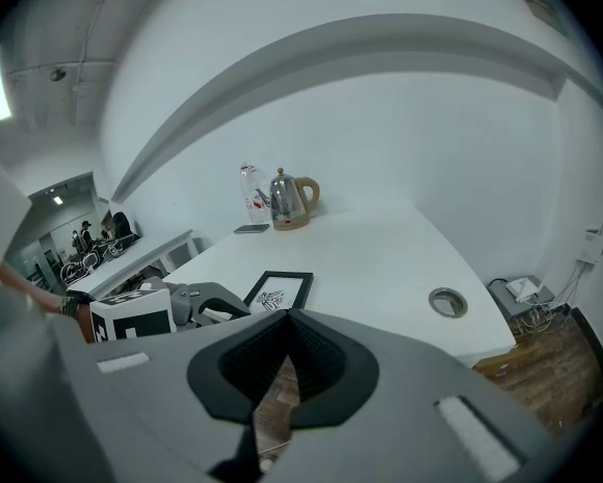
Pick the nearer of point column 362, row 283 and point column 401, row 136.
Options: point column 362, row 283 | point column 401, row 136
point column 362, row 283

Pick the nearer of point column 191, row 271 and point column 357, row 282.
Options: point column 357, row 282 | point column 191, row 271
point column 357, row 282

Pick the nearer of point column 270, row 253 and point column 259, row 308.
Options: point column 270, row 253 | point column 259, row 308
point column 259, row 308

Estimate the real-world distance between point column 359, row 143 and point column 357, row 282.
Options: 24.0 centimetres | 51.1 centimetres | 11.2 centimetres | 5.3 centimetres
51.1 centimetres

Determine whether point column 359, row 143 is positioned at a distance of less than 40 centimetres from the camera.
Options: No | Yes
No

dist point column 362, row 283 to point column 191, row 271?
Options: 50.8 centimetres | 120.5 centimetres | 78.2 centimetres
50.8 centimetres

